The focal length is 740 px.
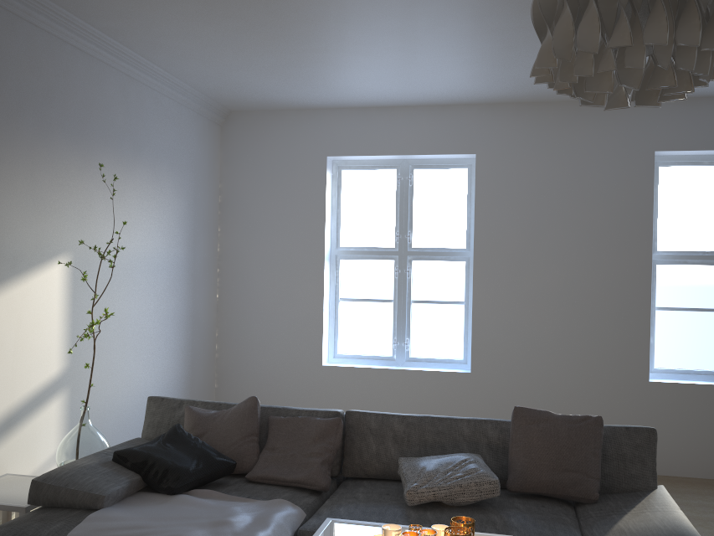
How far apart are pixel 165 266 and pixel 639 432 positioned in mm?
3370

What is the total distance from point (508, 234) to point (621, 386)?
1.41m

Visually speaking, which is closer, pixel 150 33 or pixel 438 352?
pixel 150 33

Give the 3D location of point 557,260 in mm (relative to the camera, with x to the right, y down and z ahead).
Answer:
(1527, -53, 5697)

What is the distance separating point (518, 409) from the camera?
345 centimetres

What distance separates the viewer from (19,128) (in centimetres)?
373

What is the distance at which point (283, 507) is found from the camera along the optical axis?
306 cm

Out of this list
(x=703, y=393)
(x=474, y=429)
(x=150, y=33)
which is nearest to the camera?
(x=474, y=429)

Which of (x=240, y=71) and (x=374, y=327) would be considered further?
(x=374, y=327)

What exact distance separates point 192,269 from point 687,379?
3894mm

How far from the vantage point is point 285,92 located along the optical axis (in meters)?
5.58

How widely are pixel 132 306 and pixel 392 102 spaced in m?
2.53

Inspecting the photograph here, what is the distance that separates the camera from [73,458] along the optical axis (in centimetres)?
367

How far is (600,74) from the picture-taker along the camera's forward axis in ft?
4.32

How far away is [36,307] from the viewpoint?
3.88 metres

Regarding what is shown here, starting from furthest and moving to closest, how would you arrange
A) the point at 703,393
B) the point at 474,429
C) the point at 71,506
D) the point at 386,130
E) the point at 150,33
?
1. the point at 386,130
2. the point at 703,393
3. the point at 150,33
4. the point at 474,429
5. the point at 71,506

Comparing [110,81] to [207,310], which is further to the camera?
[207,310]

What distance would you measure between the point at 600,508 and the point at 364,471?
1.09 metres

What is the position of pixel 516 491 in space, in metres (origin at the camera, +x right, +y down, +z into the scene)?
(0.71, 0.99, 3.29)

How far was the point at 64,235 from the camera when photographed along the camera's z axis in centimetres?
411

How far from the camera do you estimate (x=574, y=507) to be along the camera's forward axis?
330cm

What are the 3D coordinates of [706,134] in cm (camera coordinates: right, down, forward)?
(256, -98, 550)

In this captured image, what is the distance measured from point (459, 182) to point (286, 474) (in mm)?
3366
